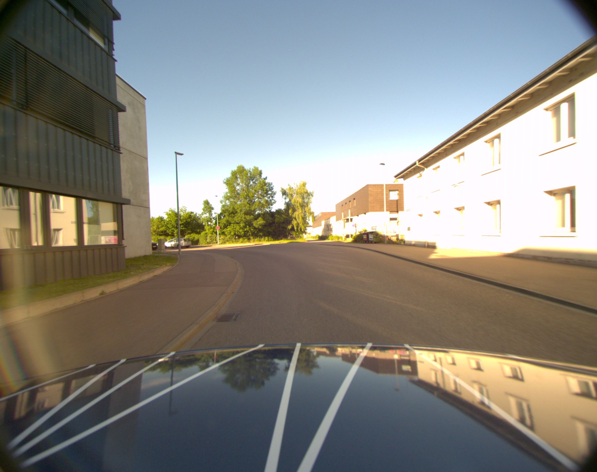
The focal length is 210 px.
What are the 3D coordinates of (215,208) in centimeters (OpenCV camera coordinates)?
(-1506, -535, 3727)

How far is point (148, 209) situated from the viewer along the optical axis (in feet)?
49.1

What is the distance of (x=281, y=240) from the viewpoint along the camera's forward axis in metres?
38.3

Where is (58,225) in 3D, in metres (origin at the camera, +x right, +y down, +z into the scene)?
(-6.91, -0.35, 5.99)

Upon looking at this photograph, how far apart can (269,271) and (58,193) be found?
23.7 feet

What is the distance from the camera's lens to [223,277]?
829 cm

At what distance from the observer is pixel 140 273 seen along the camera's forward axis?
7784mm

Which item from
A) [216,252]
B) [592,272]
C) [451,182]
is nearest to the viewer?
[592,272]

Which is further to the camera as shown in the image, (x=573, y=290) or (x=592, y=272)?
(x=592, y=272)

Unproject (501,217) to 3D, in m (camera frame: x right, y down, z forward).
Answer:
(9.44, -0.99, 9.83)

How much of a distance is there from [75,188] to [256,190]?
30217 millimetres

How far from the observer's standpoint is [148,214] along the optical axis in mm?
14985

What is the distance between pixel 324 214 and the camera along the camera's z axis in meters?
64.7

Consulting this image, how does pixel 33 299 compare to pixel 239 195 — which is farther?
pixel 239 195

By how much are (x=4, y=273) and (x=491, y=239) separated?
1685 centimetres

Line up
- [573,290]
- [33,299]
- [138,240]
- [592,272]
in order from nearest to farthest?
[33,299] → [573,290] → [592,272] → [138,240]

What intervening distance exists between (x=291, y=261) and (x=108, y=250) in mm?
8465

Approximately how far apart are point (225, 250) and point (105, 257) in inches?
685

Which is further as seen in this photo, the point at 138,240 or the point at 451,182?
the point at 138,240

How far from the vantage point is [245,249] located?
23711mm

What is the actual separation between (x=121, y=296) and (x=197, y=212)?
1532 inches

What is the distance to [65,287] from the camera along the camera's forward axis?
6000 mm

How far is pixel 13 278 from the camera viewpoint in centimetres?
505
